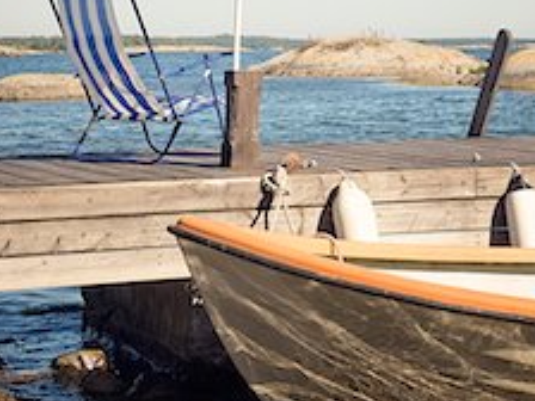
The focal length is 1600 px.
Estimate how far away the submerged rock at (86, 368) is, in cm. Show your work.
Endpoints: (52, 371), (116, 371)
Real size: about 33.8 cm
Size in the image = 116 - 52 = 64 px
Depth = focal length * real size / size in the image = 1600 * 33.8 / 64 = 845.0 cm
